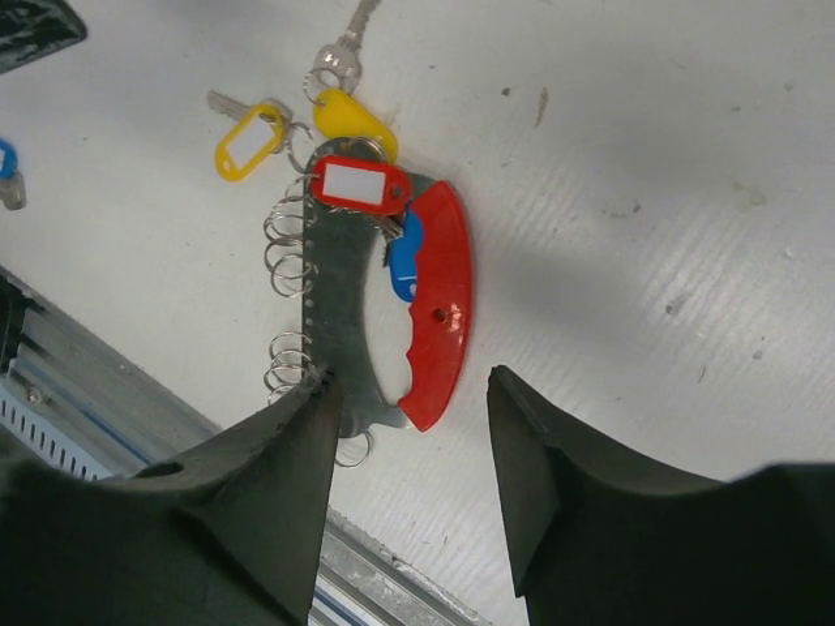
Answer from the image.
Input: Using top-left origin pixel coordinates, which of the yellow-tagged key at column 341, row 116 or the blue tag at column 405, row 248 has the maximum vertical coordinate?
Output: The blue tag
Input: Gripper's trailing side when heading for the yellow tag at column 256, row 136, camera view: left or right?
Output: Right
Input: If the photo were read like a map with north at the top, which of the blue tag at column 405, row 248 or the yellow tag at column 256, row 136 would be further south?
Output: The blue tag
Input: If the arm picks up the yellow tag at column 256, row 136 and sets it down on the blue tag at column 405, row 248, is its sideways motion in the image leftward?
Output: No
